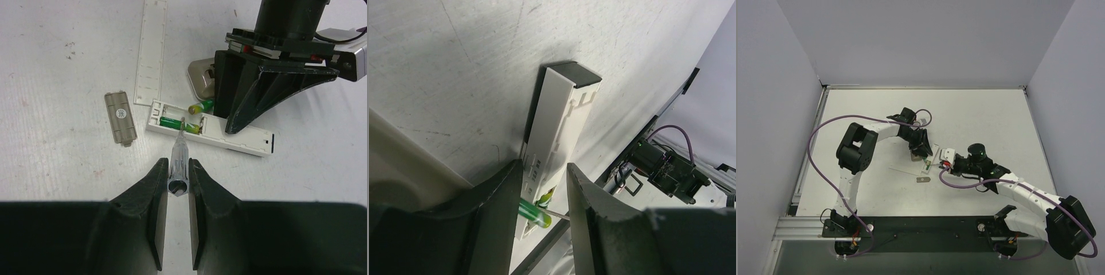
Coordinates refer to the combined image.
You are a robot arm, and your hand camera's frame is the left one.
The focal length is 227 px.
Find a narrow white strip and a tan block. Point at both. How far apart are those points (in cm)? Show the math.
Narrow white strip: at (150, 51), depth ~ 27.4 cm
Tan block: at (201, 80), depth ~ 26.4 cm
Offset in the image plane ~ 7.1 cm
Depth offset = 27.4 - 26.4 = 1.0 cm
Total distance = sqrt(offset in the image plane**2 + depth offset**2) = sqrt(7.1**2 + 1.0**2) = 7.2 cm
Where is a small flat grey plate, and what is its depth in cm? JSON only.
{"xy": [121, 116], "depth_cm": 24.4}
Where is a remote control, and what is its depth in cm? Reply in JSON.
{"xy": [241, 139], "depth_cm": 25.6}
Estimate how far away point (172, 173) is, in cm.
13.2
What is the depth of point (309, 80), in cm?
22.3
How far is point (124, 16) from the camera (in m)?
0.275
